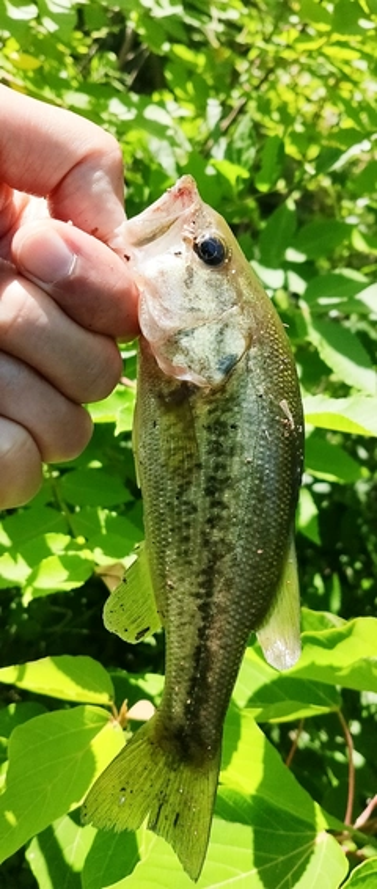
Operator: The plant stem at (x=351, y=768) — depth?
Robot: 427 millimeters
